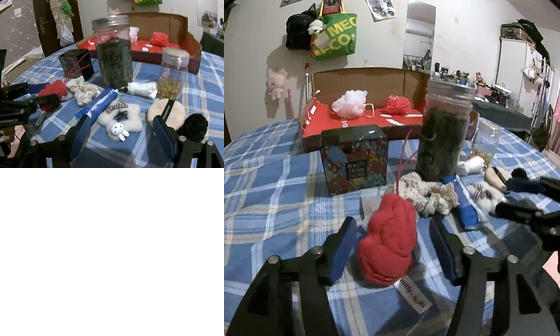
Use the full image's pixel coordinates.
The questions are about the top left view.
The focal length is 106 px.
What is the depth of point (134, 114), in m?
0.138
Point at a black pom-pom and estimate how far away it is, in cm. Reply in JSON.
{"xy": [195, 126], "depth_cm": 9.2}
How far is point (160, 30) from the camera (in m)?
0.392
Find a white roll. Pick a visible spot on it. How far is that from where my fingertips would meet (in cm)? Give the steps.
Where the fingertips would meet: at (121, 118), depth ≈ 12.9 cm
White roll: at (142, 87), depth ≈ 16.1 cm
Forward = object depth - fingertip depth = 16.1 - 12.9 = 3.2 cm
Right of the fingertips ≈ 3.3 cm
Down from the fingertips ≈ -3.8 cm
Distance = sqrt(forward^2 + right^2 + down^2) = sqrt(3.2^2 + 3.3^2 + (-3.8)^2) = 6.0 cm
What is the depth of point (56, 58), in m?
0.415
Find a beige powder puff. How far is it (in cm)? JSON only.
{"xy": [166, 113], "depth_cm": 12.7}
